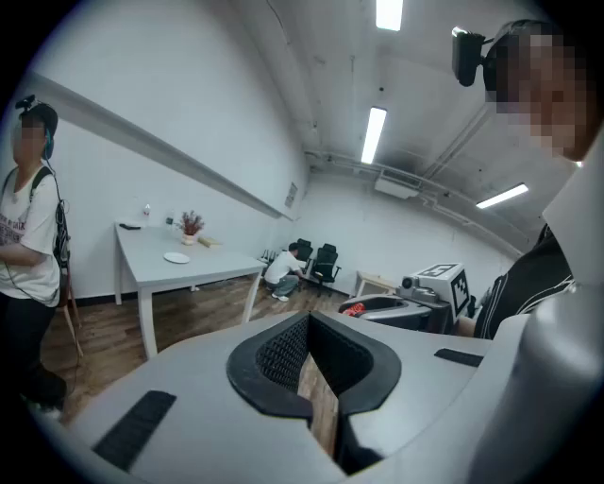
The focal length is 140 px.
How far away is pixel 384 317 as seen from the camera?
13.2cm

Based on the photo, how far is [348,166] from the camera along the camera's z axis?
10.443 ft

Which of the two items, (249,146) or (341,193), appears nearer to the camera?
(249,146)

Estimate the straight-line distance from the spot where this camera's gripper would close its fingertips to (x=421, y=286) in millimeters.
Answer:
194

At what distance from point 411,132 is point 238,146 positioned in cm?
260.1

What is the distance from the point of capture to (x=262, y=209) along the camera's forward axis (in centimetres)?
263.8

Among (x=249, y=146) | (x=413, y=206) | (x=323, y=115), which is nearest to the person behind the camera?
(x=249, y=146)

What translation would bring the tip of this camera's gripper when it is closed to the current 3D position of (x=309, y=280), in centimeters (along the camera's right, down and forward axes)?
(10.5, 88.2, 330.1)

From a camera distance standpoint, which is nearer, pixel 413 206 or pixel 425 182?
pixel 425 182

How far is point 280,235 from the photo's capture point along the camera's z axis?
354.4 cm

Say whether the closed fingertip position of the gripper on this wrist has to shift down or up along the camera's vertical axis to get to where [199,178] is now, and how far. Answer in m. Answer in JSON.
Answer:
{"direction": "up", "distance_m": 0.748}

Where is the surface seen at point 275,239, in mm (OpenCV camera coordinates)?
(-711, -57, 3416)

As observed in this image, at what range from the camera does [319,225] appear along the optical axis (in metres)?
3.691

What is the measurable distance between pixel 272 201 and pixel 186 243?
71.58 inches

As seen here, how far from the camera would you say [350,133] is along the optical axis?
7.162 feet

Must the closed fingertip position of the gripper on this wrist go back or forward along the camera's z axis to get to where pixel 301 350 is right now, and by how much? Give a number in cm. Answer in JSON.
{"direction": "back", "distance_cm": 1.9}

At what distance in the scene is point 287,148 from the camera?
2.376 metres

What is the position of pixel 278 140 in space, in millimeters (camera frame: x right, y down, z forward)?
(-424, -1686, 2060)

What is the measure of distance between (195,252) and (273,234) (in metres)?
2.429

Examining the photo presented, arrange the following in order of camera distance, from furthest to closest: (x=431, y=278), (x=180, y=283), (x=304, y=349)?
(x=180, y=283)
(x=431, y=278)
(x=304, y=349)

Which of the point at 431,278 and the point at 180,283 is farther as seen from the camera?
the point at 180,283

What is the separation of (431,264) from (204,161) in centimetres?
482.5

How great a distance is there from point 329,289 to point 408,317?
359.8 centimetres

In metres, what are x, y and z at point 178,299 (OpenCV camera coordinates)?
(-1.415, 0.645, 1.239)

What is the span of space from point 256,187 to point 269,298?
5.702ft

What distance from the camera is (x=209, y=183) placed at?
1414 millimetres

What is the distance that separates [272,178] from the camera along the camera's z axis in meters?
2.300
